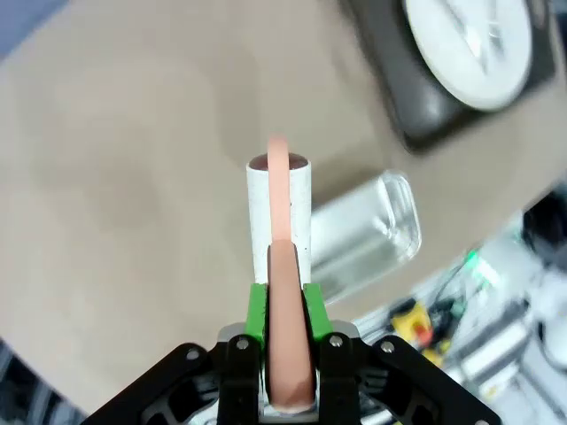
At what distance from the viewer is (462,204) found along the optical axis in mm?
471

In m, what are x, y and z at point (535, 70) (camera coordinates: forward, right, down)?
(0.389, 0.439, -0.255)

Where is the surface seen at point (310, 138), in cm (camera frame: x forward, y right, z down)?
(37.9, 3.4, -9.5)

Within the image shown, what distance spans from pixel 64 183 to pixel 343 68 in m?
0.368

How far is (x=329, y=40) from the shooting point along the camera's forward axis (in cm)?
33.7

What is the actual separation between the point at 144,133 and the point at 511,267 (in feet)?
2.620

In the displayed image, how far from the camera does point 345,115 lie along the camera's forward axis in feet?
1.237

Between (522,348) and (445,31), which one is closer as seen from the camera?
(445,31)

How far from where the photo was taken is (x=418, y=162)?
0.424m

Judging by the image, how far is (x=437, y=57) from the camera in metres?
0.347

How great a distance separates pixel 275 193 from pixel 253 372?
0.104m

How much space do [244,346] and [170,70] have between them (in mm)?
315

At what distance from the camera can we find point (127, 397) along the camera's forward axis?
0.079 metres

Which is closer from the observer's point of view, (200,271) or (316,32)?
(316,32)

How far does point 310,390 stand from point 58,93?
0.387 meters

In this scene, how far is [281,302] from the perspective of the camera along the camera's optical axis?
13.1 centimetres

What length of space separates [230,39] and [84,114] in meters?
0.188

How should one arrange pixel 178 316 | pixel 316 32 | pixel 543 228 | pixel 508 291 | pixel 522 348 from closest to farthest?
pixel 316 32 → pixel 178 316 → pixel 508 291 → pixel 522 348 → pixel 543 228

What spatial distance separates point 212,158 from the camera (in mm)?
364

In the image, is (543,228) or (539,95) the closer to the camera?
(539,95)

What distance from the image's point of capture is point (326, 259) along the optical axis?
0.451m

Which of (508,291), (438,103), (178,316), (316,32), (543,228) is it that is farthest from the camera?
(543,228)

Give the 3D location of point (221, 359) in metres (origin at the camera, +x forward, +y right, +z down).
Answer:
(0.103, -0.021, 0.049)
